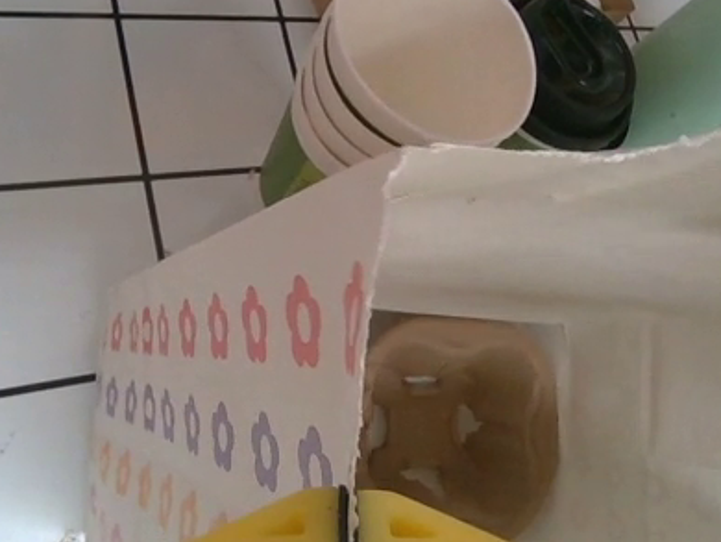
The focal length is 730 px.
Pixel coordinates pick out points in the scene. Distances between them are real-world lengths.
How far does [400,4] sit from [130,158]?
0.554 ft

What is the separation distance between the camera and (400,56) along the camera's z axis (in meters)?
0.311

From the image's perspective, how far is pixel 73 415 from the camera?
1.092 feet

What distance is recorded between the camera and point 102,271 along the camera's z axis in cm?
35.8

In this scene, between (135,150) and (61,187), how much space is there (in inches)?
1.72

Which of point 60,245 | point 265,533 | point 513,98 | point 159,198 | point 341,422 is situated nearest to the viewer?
point 265,533

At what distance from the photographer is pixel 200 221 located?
1.272 feet

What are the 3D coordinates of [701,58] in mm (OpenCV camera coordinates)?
(206, -129, 444)

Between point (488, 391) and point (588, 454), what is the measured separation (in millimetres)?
58

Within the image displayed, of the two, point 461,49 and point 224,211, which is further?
point 224,211

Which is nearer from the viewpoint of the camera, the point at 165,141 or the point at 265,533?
the point at 265,533

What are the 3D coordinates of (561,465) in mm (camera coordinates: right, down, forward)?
(88, 86, 326)

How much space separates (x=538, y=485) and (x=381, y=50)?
20.4 centimetres

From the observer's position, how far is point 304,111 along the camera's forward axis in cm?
30.3

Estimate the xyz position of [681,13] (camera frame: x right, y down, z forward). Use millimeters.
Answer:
(204, -164, 467)

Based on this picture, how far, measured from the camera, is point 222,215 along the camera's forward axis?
0.394 m

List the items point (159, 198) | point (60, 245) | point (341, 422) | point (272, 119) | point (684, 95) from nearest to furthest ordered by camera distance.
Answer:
1. point (341, 422)
2. point (60, 245)
3. point (159, 198)
4. point (272, 119)
5. point (684, 95)

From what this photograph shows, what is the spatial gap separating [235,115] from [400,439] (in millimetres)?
201

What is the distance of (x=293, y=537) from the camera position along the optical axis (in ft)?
0.261

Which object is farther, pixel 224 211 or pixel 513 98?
pixel 224 211

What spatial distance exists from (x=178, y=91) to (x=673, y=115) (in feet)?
1.015

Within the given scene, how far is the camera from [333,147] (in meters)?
0.297

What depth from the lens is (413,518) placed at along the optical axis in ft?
0.272
